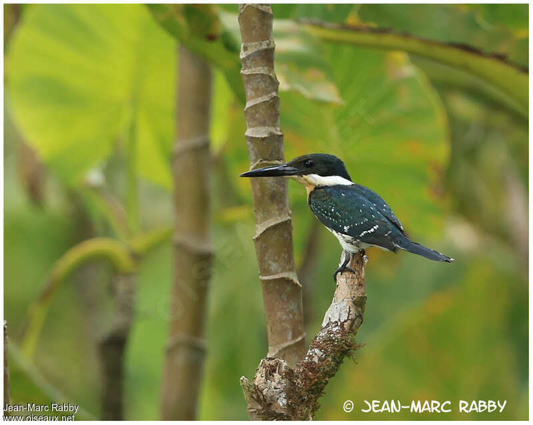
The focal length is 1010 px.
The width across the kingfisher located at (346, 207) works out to 7 cm.
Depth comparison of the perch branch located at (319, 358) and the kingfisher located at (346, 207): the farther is the kingfisher.
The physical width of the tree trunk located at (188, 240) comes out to 4 cm.
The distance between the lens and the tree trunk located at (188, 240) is 106 cm.
